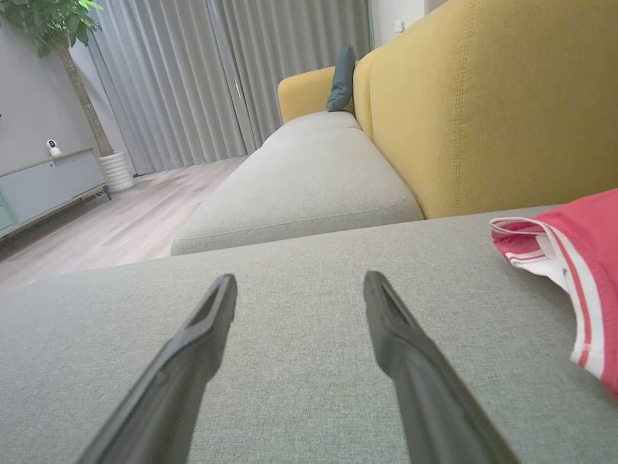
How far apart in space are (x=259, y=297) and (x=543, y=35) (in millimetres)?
517

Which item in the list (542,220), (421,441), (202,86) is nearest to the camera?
(421,441)

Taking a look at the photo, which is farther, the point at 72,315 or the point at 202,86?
the point at 202,86

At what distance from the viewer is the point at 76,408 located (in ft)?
0.774

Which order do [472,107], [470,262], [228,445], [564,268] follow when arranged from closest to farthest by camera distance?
[228,445], [564,268], [470,262], [472,107]

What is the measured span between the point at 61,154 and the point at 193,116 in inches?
63.71

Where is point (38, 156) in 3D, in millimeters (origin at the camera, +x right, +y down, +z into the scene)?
(-2296, -648, 2604)

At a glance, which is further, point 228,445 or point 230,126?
point 230,126

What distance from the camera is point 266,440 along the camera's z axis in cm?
18.8

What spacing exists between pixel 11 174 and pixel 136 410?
289.2cm

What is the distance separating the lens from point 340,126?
173.0 cm

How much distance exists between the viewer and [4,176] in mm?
2028

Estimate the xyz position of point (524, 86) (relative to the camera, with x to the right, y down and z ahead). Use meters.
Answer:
(0.311, -0.210, 0.478)

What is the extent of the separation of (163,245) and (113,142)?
2655mm

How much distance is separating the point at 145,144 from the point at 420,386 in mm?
4566

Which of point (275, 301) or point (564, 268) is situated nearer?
point (564, 268)

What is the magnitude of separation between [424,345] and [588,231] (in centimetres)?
24.6

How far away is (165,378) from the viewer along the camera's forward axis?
0.065m

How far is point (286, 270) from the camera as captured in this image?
370mm

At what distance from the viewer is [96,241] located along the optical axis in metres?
1.922

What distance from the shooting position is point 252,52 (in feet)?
11.568

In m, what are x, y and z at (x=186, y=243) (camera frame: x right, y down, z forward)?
(-0.270, 0.026, 0.688)

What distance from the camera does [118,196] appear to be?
314.9 centimetres
